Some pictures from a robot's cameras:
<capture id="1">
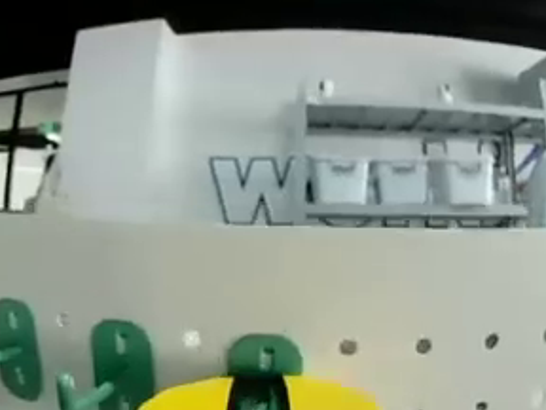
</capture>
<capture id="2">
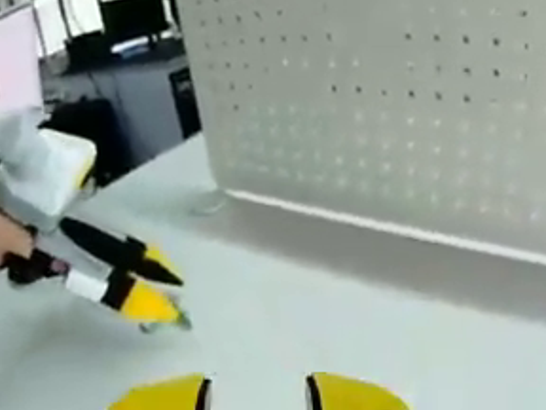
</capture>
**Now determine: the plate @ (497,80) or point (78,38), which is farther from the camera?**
point (78,38)

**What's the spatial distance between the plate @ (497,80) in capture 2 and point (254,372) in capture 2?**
0.30 m

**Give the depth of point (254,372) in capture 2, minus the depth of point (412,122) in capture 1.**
-2.02 m

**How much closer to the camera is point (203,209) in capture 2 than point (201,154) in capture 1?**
2.17 m

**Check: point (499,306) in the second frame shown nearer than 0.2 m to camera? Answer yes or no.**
no

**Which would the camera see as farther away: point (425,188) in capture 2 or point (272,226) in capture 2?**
point (272,226) in capture 2

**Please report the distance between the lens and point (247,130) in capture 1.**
2.67 m

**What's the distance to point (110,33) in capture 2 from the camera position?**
2.61 m

